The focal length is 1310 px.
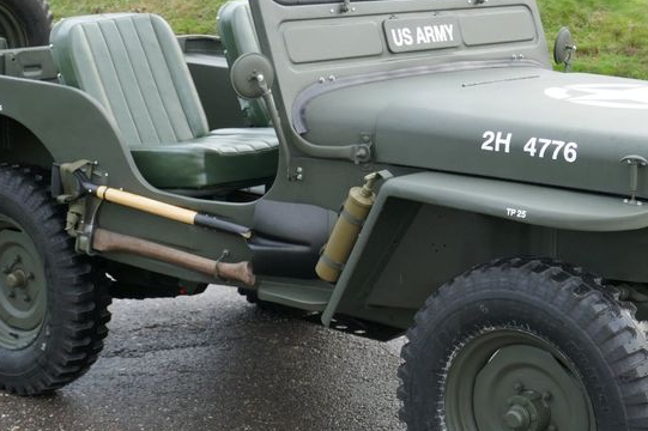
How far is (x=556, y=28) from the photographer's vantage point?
12733 mm

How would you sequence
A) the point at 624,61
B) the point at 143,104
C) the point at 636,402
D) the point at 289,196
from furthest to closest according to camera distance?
the point at 624,61
the point at 143,104
the point at 289,196
the point at 636,402

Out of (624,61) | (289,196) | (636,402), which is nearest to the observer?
(636,402)

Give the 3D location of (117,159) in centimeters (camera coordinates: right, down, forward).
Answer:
(-70, -19, 451)

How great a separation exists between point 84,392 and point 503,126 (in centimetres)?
214

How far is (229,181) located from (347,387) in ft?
3.09

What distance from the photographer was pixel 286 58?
4.21 metres

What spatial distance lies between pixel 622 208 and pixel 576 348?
0.38m

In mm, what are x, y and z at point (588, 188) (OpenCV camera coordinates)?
(707, -72, 3456)

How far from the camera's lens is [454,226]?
12.7ft

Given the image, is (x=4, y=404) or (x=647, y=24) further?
(x=647, y=24)

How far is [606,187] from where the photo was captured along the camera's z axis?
3418 mm

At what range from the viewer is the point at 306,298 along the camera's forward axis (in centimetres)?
414

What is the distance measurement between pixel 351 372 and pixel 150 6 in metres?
11.6

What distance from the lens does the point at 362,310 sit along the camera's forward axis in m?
4.11

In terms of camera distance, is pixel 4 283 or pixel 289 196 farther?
pixel 4 283

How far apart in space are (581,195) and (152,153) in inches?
68.9

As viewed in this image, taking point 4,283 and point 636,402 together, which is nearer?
point 636,402

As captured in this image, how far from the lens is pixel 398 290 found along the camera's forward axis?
403cm

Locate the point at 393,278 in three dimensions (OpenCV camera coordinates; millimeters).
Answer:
(214, 193, 4016)

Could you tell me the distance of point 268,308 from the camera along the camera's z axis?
5788mm

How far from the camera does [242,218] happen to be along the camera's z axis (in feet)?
14.0

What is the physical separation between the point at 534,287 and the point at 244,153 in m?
1.49
